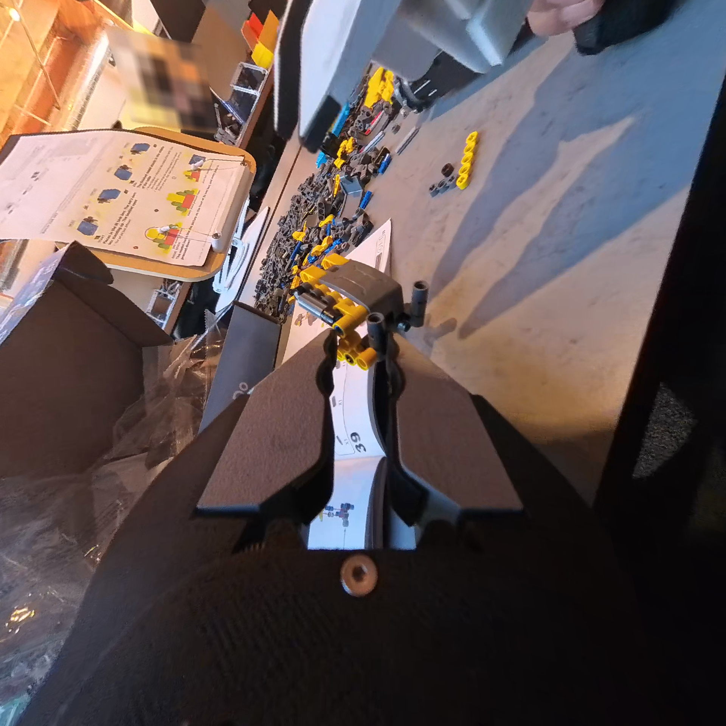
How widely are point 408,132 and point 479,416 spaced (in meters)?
0.28

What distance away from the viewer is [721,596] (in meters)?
0.07

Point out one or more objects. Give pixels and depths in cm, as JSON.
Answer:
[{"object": "yellow beam", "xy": [467, 161], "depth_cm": 18.6}, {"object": "open instruction booklet", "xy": [355, 424], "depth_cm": 16.8}, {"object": "small brick assembly", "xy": [349, 298], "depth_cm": 14.1}, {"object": "desk", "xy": [550, 235], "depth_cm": 13.3}]

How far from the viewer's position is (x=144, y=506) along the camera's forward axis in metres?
0.06

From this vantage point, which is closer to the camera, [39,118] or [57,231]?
[57,231]

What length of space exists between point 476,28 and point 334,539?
0.20m

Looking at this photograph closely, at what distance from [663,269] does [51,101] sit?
784.0cm

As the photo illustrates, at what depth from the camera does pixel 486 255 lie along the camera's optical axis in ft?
0.51

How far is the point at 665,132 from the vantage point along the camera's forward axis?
0.11 metres

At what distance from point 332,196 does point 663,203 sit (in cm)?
28.9

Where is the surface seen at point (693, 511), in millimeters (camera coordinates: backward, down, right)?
(-78, 38, 85)

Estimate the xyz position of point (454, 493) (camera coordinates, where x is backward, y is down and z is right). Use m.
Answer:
(-0.066, 0.028, 0.020)

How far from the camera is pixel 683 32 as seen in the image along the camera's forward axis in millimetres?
118

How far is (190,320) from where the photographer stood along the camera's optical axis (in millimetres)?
1705

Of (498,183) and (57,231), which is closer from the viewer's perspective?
(498,183)

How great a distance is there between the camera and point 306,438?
3.13 inches

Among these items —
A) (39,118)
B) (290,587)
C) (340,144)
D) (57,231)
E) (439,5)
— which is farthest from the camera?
(39,118)

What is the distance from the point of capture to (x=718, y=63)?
10.5 centimetres
